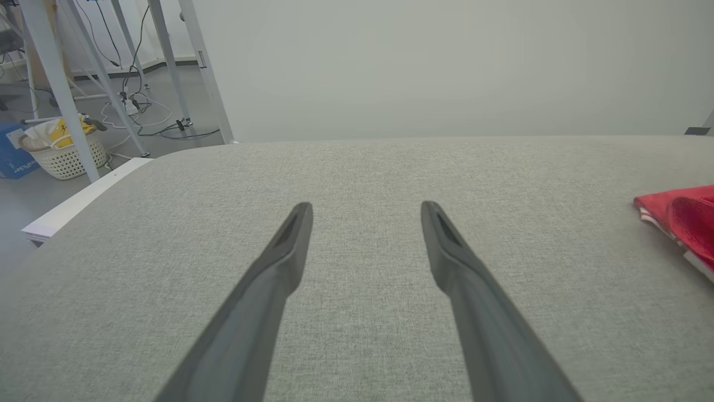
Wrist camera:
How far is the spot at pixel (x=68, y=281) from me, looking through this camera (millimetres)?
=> ~221mm.
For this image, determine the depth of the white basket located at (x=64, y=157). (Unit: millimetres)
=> ~1060mm.
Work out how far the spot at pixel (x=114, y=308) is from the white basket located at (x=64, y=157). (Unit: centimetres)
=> ~136cm.
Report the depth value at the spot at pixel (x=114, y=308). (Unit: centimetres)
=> ~20cm.
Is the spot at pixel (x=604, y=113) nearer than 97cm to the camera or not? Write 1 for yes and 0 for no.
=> 1
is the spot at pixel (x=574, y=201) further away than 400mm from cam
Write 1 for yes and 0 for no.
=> 0
